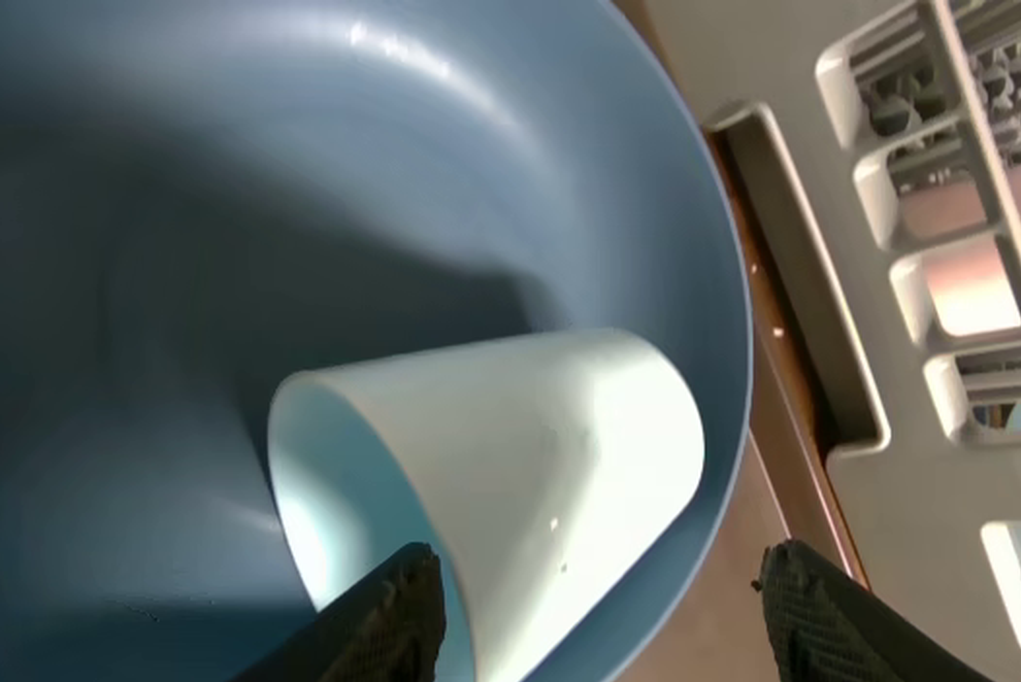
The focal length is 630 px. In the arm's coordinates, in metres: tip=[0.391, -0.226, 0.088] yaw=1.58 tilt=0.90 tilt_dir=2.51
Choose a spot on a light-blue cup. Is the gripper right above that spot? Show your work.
Light-blue cup: pixel (536, 467)
Going straight down, the gripper lands at: (534, 563)
Error right in the image ≈ 0.002 m
Error up in the image ≈ 0.016 m
Image right, in the arm's axes = (cos(yaw), sin(yaw)) = (cos(1.58), sin(1.58)) = (-0.009, 1.000)
Image up, in the arm's axes = (-sin(yaw), cos(yaw)) = (-1.000, -0.009)
Move = error right * image right + error up * image up = 0.002 * (-0.009, 1.000) + 0.016 * (-1.000, -0.009) = (-0.016, 0.002) m
New position = tip + move = (0.391, -0.226) + (-0.016, 0.002) = (0.375, -0.224) m
Length of the move = sqrt((-0.016)^2 + 0.002^2) = 0.016 m
Lined up (within 0.02 m)? 0.016 < 0.02, so yes
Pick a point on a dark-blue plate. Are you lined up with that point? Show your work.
Dark-blue plate: pixel (264, 193)
Going straight down, the gripper lands at: (534, 563)
Error right in the image ≈ -0.039 m
Error up in the image ≈ 0.087 m
Image right, in the arm's axes = (cos(yaw), sin(yaw)) = (cos(1.58), sin(1.58)) = (-0.009, 1.000)
Image up, in the arm's axes = (-sin(yaw), cos(yaw)) = (-1.000, -0.009)
Move = error right * image right + error up * image up = -0.039 * (-0.009, 1.000) + 0.087 * (-1.000, -0.009) = (-0.087, -0.040) m
New position = tip + move = (0.391, -0.226) + (-0.087, -0.040) = (0.304, -0.266) m
Length of the move = sqrt((-0.087)^2 + (-0.040)^2) = 0.096 m
Lined up (within 0.02 m)? 0.096 >= 0.02, so no
